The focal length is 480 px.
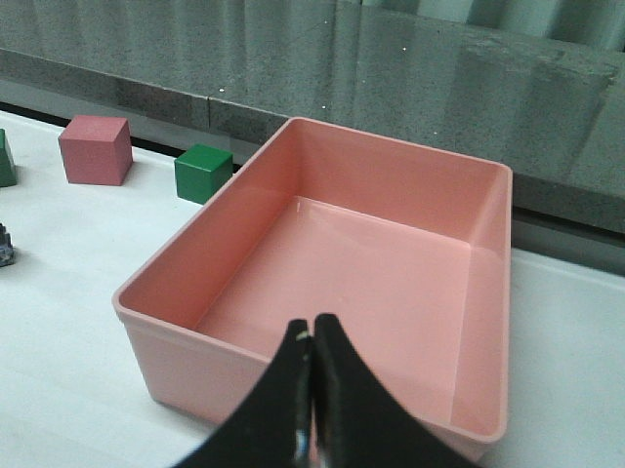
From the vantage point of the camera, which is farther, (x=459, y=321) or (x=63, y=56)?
(x=63, y=56)

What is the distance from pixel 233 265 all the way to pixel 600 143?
1.506 feet

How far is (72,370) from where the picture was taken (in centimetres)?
37.2

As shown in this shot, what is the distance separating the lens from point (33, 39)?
65.0 cm

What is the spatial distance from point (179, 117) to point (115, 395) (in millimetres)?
352

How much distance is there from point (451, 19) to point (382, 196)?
68.2cm

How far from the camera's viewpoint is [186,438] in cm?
33.8

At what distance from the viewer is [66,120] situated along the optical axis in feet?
2.204

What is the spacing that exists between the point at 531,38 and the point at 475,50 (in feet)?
0.588

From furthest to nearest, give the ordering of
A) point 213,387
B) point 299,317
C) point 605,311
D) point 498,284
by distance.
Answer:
point 605,311
point 299,317
point 498,284
point 213,387

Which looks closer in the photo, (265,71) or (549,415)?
(549,415)

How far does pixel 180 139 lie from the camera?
621 millimetres

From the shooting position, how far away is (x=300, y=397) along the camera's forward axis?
0.260 feet

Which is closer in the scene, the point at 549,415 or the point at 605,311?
the point at 549,415

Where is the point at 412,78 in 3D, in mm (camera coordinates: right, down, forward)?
(149, -209, 699)

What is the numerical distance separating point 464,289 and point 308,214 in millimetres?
189

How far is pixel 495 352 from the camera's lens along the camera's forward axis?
1.029 ft

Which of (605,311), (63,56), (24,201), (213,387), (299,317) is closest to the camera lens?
(213,387)

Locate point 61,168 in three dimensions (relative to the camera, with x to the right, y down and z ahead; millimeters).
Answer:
(-299, -66, 584)

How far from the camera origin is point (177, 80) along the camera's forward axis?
59.4 cm

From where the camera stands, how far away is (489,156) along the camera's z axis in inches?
20.74

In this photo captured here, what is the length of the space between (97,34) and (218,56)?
17.9cm

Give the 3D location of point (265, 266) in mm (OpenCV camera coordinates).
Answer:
(-44, 44, 478)
